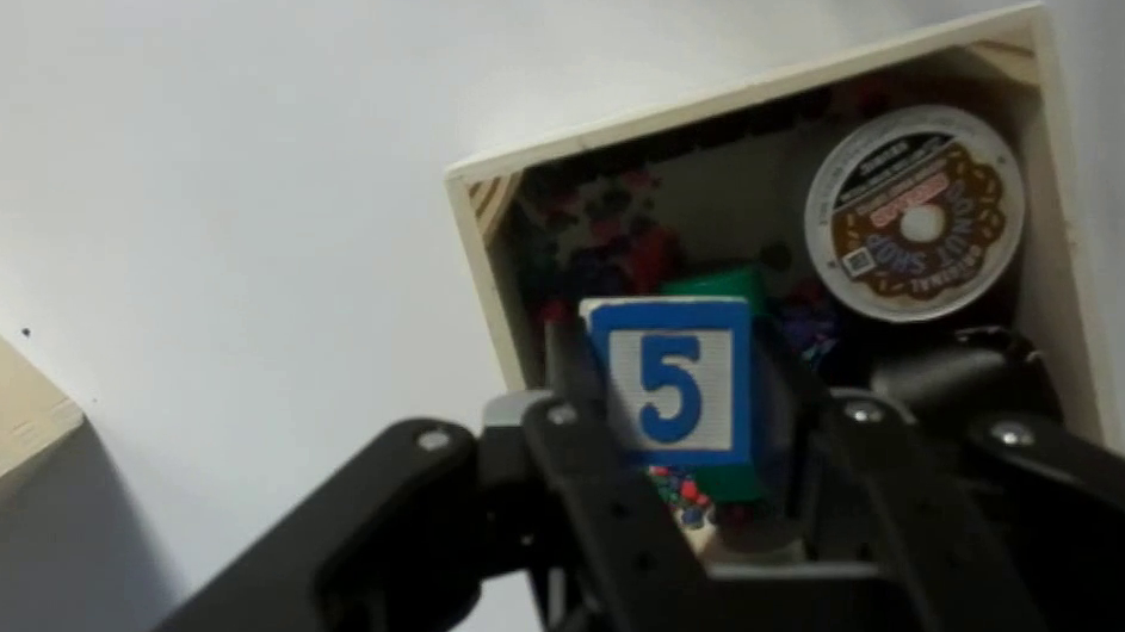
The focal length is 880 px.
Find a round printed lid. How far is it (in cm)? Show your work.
Location: (916, 192)
Opposite edges: (809, 250), (1020, 180)
Apparent size = √((1020 − 809)² + (250 − 180)²) = 222 px
Real size ≈ 4.8 cm
Distance = focal length × real size / apparent size = 880 × 4.8 / 222 = 19.0 cm
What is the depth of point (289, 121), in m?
0.252
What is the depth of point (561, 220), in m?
0.248
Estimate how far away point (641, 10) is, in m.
0.241
